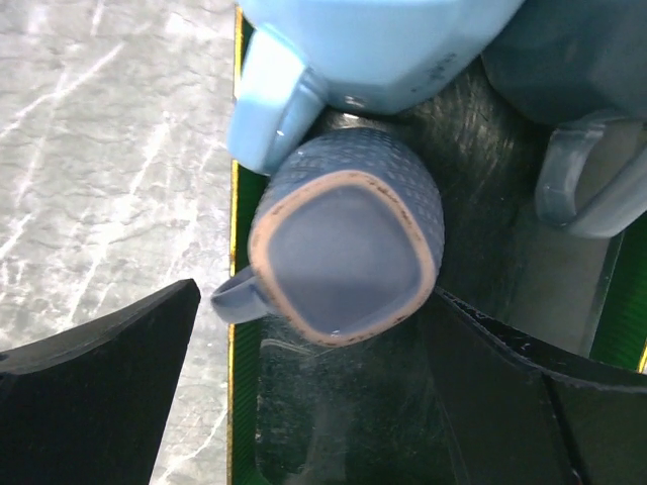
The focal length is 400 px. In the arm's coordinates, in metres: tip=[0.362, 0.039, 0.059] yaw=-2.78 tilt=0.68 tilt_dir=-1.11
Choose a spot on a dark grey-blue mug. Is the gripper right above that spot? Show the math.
Dark grey-blue mug: pixel (576, 112)
Where the gripper would land: (306, 292)
Offset right in the picture ≈ 0.085 m
Offset up in the picture ≈ 0.064 m
Picture right, in the arm's axes = (cos(yaw), sin(yaw)) = (cos(-2.78), sin(-2.78)) = (-0.935, -0.354)
Picture up, in the arm's axes = (-sin(yaw), cos(yaw)) = (0.354, -0.935)
Move = offset right * picture right + offset up * picture up = 0.085 * (-0.935, -0.354) + 0.064 * (0.354, -0.935) = (-0.057, -0.090) m
Target = tip + move = (0.362, 0.039) + (-0.057, -0.090) = (0.305, -0.051) m
Distance to move = sqrt((-0.057)^2 + (-0.090)^2) = 0.107 m
Lined up (within 0.02 m)? 0.107 >= 0.02, so no
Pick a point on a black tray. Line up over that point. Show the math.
Black tray: pixel (404, 404)
Where the gripper would land: (306, 292)
Offset right in the picture ≈ 0.045 m
Offset up in the picture ≈ -0.075 m
Picture right, in the arm's axes = (cos(yaw), sin(yaw)) = (cos(-2.78), sin(-2.78)) = (-0.935, -0.354)
Picture up, in the arm's axes = (-sin(yaw), cos(yaw)) = (0.354, -0.935)
Move = offset right * picture right + offset up * picture up = 0.045 * (-0.935, -0.354) + (-0.075) * (0.354, -0.935) = (-0.069, 0.054) m
Target = tip + move = (0.362, 0.039) + (-0.069, 0.054) = (0.293, 0.093) m
Distance to move = sqrt((-0.069)^2 + 0.054^2) = 0.088 m
Lined up before moving (within 0.02 m)? 0.088 >= 0.02, so no
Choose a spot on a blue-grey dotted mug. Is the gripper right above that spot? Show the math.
Blue-grey dotted mug: pixel (350, 243)
Where the gripper would land: (306, 292)
Offset right in the picture ≈ 0.017 m
Offset up in the picture ≈ 0.028 m
Picture right, in the arm's axes = (cos(yaw), sin(yaw)) = (cos(-2.78), sin(-2.78)) = (-0.935, -0.354)
Picture up, in the arm's axes = (-sin(yaw), cos(yaw)) = (0.354, -0.935)
Move = offset right * picture right + offset up * picture up = 0.017 * (-0.935, -0.354) + 0.028 * (0.354, -0.935) = (-0.006, -0.032) m
Target = tip + move = (0.362, 0.039) + (-0.006, -0.032) = (0.356, 0.007) m
Distance to move = sqrt((-0.006)^2 + (-0.032)^2) = 0.033 m
Lined up (within 0.02 m)? 0.033 >= 0.02, so no
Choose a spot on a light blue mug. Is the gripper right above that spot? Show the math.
Light blue mug: pixel (374, 50)
Where the gripper would land: (306, 292)
Offset right in the picture ≈ 0.022 m
Offset up in the picture ≈ 0.071 m
Picture right, in the arm's axes = (cos(yaw), sin(yaw)) = (cos(-2.78), sin(-2.78)) = (-0.935, -0.354)
Picture up, in the arm's axes = (-sin(yaw), cos(yaw)) = (0.354, -0.935)
Move = offset right * picture right + offset up * picture up = 0.022 * (-0.935, -0.354) + 0.071 * (0.354, -0.935) = (0.005, -0.074) m
Target = tip + move = (0.362, 0.039) + (0.005, -0.074) = (0.367, -0.035) m
Distance to move = sqrt(0.005^2 + (-0.074)^2) = 0.074 m
Lined up (within 0.02 m)? 0.074 >= 0.02, so no
